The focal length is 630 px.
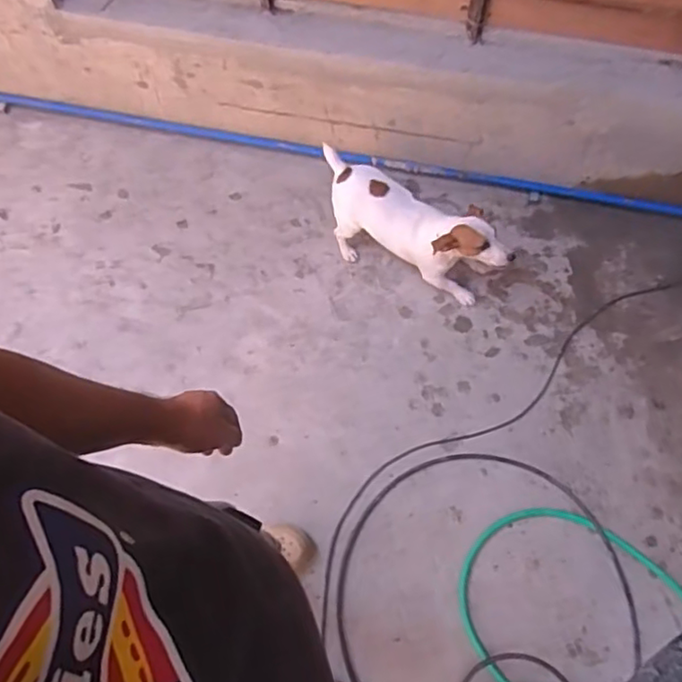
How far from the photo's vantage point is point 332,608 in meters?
1.381

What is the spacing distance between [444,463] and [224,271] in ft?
2.598

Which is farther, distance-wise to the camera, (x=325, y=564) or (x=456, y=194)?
(x=456, y=194)

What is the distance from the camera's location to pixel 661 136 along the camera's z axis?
1.530 m

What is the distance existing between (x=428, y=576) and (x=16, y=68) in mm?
1787

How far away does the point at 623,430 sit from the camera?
152.4 centimetres

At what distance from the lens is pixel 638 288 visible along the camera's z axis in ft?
5.481

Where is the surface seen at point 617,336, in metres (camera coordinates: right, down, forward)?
(0.717, -0.011, 1.617)

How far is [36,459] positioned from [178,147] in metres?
1.798

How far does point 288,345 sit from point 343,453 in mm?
323

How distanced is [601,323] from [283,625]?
146.0cm

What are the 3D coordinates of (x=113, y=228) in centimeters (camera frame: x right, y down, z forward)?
(-64.5, -32.0, 181.6)

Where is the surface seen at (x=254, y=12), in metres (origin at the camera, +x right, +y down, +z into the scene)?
(-0.220, -0.837, 1.631)

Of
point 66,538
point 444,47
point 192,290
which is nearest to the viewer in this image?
point 66,538

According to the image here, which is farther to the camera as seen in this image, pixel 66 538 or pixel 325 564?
pixel 325 564

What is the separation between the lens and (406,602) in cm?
137.7

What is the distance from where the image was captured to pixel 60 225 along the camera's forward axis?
1.824 m

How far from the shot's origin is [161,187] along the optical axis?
189.3 cm

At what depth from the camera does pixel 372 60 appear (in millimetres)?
1586

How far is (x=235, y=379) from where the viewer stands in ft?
5.276

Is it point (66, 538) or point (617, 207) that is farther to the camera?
point (617, 207)

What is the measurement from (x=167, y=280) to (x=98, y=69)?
61.8 cm

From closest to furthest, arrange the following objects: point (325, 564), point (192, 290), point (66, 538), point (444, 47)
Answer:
point (66, 538), point (325, 564), point (444, 47), point (192, 290)
